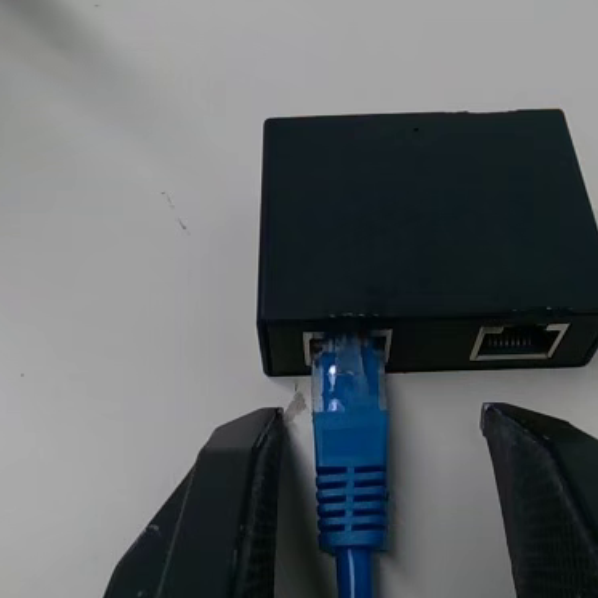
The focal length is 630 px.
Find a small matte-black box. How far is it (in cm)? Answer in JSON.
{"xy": [436, 234], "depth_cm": 10.0}
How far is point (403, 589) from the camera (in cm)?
9.3
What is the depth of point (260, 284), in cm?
9.7
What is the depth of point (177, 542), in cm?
6.6
